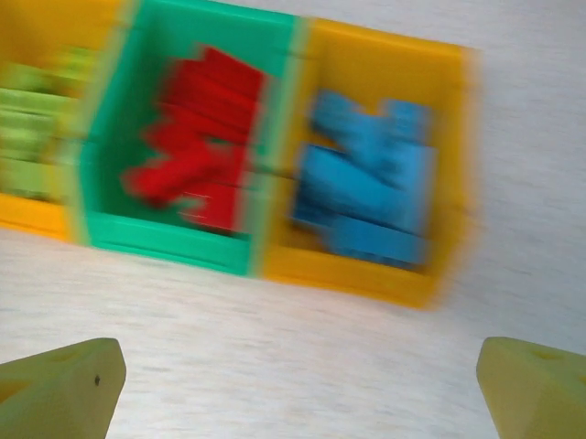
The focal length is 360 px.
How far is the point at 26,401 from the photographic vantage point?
2.44 inches

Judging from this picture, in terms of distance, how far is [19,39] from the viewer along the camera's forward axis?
29.1 centimetres

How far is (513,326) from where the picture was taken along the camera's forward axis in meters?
0.268

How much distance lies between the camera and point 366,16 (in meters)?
0.353

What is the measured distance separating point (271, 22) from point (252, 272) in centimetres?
17.4

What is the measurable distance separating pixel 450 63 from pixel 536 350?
0.229m

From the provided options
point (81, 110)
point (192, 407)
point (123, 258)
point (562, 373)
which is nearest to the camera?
point (562, 373)

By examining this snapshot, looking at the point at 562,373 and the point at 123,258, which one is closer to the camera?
the point at 562,373

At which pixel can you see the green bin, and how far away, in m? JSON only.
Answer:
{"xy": [165, 242], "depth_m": 0.232}

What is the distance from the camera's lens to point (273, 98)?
8.99 inches

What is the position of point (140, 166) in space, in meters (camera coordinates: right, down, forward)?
(-0.119, -0.044, 0.276)

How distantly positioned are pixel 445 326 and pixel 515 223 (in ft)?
0.351

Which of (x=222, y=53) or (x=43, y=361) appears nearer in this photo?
(x=43, y=361)

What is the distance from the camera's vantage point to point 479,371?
0.094m

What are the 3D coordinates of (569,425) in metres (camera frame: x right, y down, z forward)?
(0.050, 0.037, 0.064)

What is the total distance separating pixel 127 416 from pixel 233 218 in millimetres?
153

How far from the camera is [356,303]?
10.58 inches

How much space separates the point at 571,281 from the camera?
0.918 ft
